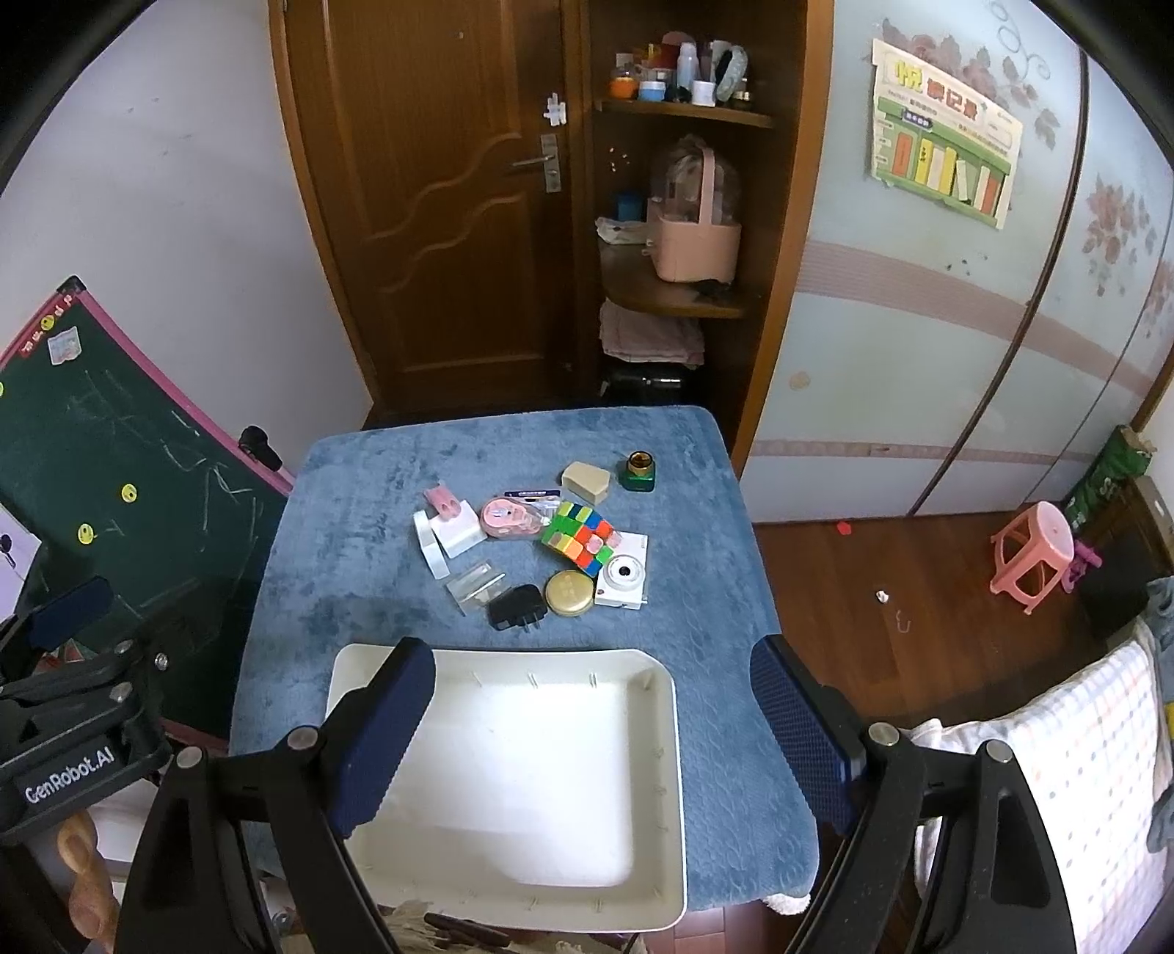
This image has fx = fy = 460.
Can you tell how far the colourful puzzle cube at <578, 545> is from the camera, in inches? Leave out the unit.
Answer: 18.3
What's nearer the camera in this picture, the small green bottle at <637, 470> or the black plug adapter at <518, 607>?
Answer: black plug adapter
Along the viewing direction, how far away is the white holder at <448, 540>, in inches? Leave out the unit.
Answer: 20.1
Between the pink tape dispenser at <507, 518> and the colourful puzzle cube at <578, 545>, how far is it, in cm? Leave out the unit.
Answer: 9.4
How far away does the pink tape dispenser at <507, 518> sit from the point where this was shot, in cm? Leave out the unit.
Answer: 50.3
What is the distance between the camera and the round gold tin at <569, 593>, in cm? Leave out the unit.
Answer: 48.0
